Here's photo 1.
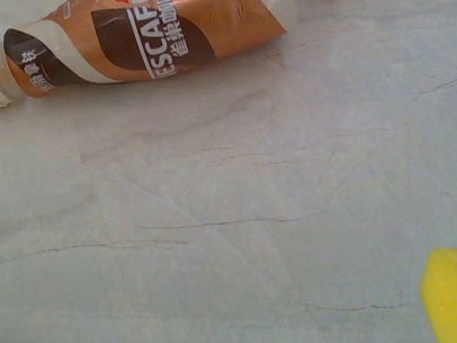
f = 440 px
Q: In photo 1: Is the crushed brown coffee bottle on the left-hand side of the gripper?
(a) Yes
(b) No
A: a
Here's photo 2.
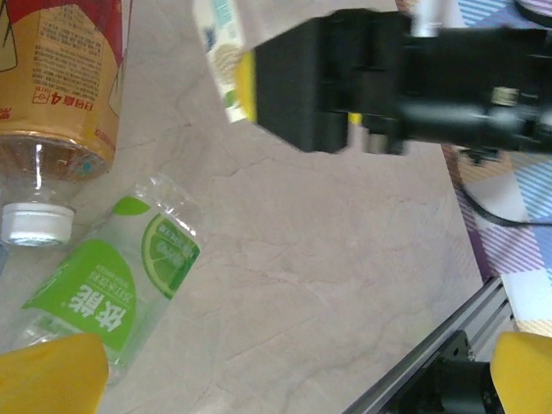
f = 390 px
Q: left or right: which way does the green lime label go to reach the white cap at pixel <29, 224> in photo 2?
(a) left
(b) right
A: a
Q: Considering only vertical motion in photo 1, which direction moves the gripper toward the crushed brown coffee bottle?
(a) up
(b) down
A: a
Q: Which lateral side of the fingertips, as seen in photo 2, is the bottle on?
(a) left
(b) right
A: a
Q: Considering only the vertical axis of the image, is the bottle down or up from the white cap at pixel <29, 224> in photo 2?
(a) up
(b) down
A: b
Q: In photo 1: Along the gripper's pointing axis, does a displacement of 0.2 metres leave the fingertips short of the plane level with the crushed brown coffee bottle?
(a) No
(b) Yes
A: a
